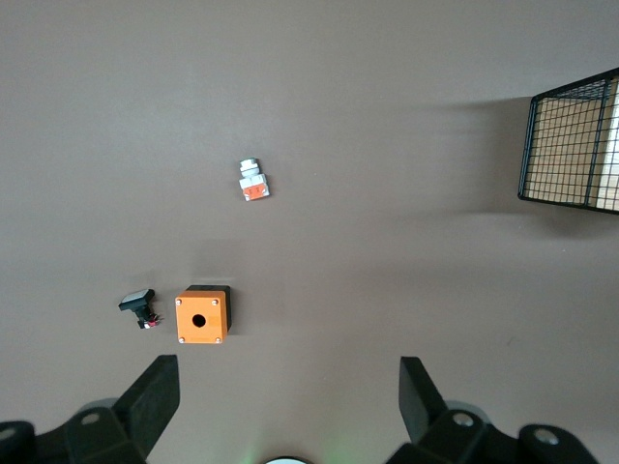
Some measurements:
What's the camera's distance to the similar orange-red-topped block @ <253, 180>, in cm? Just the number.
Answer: 58.0
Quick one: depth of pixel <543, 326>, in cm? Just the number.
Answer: 63.6
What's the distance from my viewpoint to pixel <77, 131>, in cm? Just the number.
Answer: 60.1
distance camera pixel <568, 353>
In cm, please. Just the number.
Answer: 64.3
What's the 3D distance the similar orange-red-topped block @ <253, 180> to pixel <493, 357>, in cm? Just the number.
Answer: 50.9
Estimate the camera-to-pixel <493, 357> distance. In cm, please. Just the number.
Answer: 64.9
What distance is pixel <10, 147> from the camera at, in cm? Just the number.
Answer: 61.0
